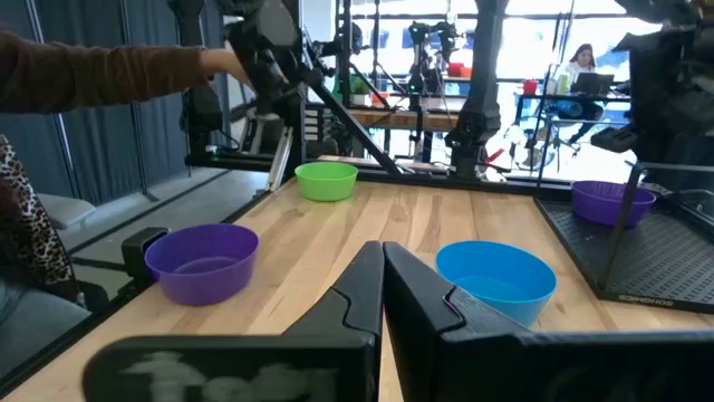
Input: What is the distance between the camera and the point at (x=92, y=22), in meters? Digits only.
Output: 2.48
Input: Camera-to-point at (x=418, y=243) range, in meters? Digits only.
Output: 0.52
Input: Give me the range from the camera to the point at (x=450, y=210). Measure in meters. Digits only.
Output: 0.64
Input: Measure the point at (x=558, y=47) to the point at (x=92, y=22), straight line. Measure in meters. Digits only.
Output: 3.95
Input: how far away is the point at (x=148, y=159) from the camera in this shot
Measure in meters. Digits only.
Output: 3.07
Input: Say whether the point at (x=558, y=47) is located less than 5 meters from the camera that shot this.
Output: Yes.
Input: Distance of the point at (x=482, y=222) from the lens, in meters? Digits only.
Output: 0.59
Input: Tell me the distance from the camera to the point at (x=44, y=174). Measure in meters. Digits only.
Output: 2.32
